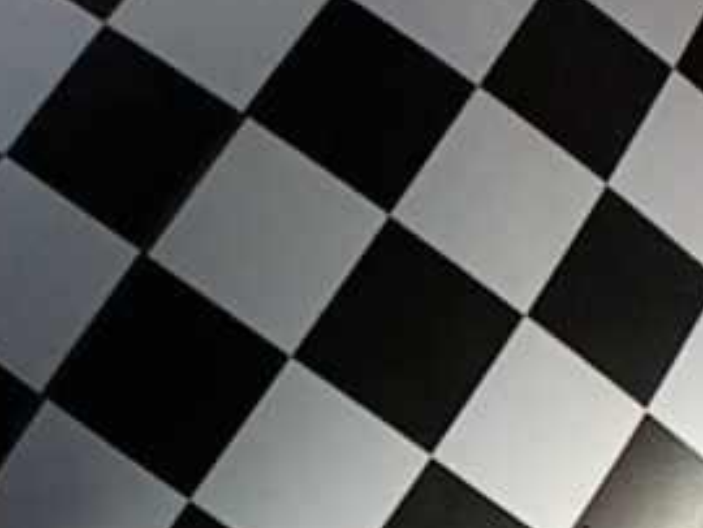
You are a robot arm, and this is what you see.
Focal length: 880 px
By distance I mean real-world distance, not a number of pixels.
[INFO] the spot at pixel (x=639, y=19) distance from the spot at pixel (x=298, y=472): 11.5 centimeters.
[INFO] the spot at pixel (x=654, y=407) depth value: 16.5 centimeters.
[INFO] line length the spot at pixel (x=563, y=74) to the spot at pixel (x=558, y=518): 8.6 centimeters.
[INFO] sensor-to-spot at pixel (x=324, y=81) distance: 16.2 centimeters.
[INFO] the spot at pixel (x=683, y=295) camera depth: 16.8 centimeters.
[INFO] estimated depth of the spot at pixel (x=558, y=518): 15.9 centimeters.
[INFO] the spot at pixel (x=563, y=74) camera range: 17.0 centimeters.
